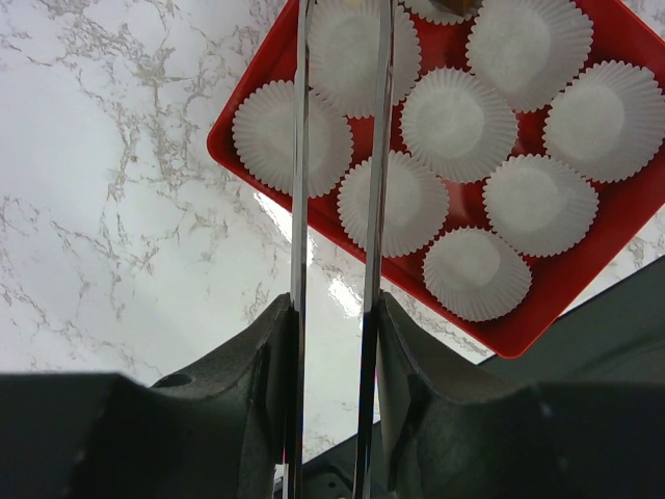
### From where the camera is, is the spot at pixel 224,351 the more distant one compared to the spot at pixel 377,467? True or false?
false

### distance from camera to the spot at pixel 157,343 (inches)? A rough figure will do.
about 14 inches

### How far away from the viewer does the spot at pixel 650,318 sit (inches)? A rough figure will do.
about 13 inches

